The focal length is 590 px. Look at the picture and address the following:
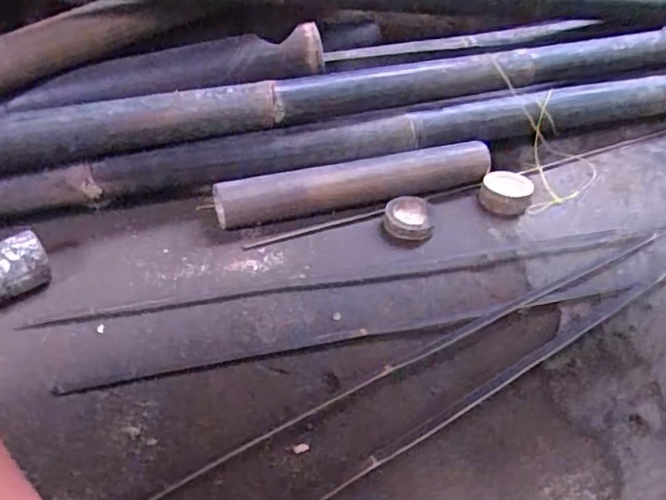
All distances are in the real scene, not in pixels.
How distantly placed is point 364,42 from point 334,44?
0.187 feet

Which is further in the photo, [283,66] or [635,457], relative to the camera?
[283,66]

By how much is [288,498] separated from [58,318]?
368 mm

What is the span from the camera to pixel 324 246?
86.8 centimetres

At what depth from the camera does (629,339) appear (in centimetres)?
76.9

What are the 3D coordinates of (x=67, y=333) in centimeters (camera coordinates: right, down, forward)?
(-32.5, 10.2, 70.6)

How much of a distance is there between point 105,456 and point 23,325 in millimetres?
222

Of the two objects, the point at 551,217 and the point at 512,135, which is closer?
the point at 551,217

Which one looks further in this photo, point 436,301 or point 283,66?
point 283,66

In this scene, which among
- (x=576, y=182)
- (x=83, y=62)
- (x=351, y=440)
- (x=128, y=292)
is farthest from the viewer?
(x=576, y=182)

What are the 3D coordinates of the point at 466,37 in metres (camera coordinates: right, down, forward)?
(0.268, -0.426, 1.187)

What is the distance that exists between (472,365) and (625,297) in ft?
0.88

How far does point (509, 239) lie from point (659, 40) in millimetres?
574

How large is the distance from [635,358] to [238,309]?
19.82 inches

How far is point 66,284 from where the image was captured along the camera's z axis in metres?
0.76

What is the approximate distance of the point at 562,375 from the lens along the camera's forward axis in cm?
71.6

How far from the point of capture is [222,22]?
0.93 metres

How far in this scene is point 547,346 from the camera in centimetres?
74.1

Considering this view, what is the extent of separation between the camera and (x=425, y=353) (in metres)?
0.72

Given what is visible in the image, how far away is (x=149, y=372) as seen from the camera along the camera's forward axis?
675 mm

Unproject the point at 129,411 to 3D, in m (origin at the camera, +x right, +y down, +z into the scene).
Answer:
(-0.221, 0.176, 0.629)

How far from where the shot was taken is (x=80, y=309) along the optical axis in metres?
0.73

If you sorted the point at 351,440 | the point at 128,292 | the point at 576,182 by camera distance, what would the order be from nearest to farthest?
1. the point at 351,440
2. the point at 128,292
3. the point at 576,182
